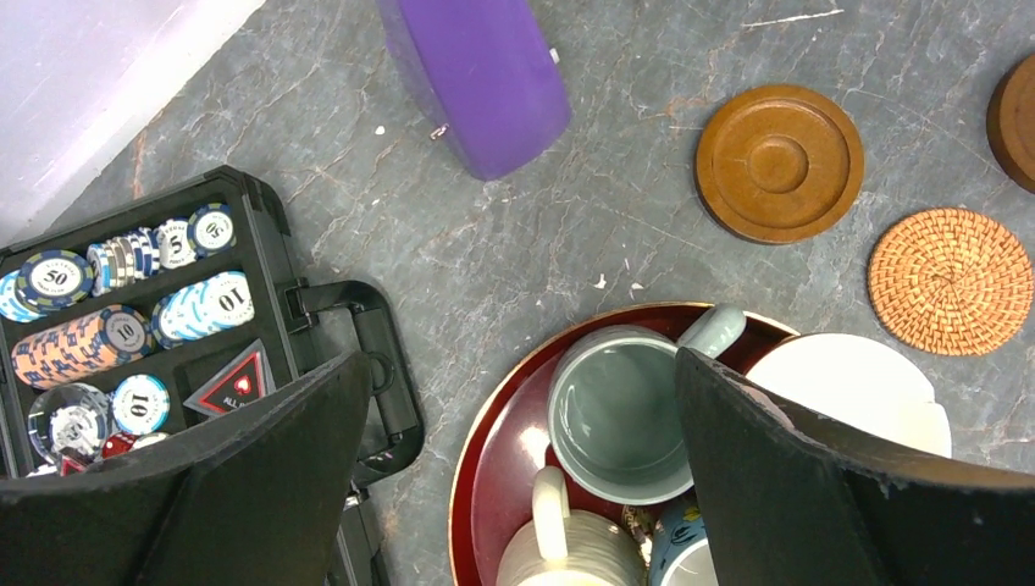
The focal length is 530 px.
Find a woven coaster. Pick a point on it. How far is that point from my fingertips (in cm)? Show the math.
Where the fingertips would meet: pixel (518, 360), depth ≈ 14.9 cm
Woven coaster: pixel (950, 265), depth ≈ 34.4 cm
Forward = object depth - fingertip depth = 34.4 - 14.9 = 19.5 cm
Right of the fingertips ≈ 28.2 cm
Down from the fingertips ≈ -3.8 cm
Total distance = √(forward² + right² + down²) = √(19.5² + 28.2² + (-3.8)²) = 34.5 cm
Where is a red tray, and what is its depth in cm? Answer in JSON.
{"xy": [508, 452], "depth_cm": 37.2}
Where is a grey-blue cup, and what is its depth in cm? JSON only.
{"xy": [615, 434], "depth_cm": 35.6}
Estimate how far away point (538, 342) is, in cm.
37.9
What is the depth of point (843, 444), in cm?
8.0
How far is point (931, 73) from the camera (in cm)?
35.8
